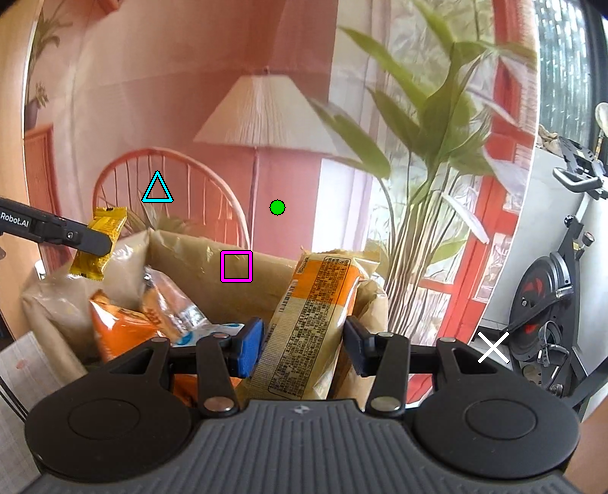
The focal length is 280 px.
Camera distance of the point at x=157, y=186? 48.0 centimeters
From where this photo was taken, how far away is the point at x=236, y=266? 28.8 centimeters
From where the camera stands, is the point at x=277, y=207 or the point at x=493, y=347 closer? The point at x=277, y=207
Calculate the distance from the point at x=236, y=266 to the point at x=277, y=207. 20.9 centimeters
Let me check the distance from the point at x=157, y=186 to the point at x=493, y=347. 151.1 centimeters
